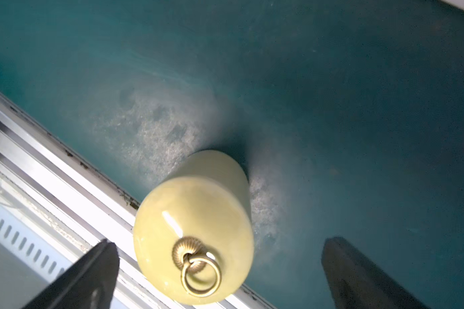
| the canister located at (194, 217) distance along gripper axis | 3.7 cm |
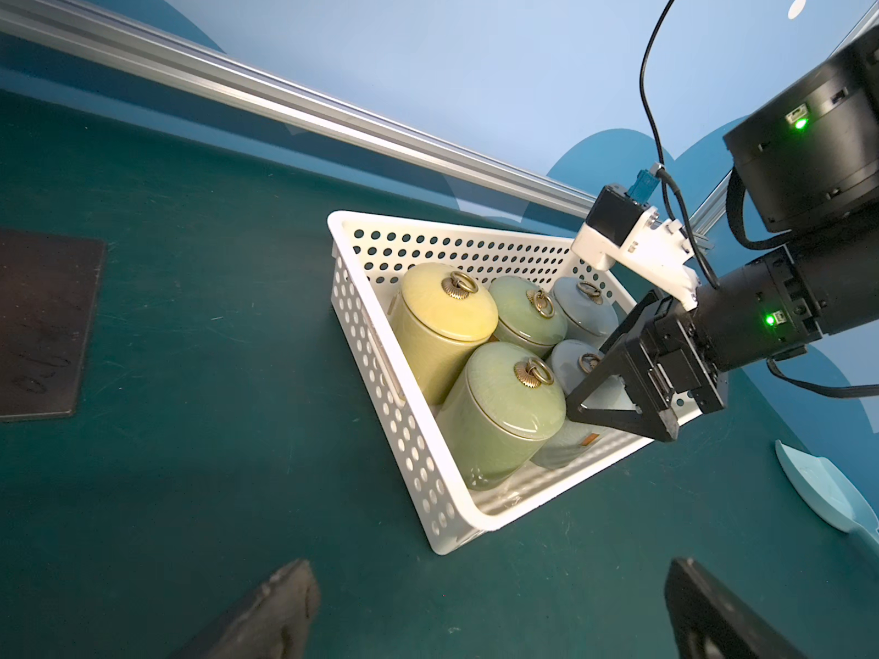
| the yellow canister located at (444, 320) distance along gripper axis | 17.7 cm |
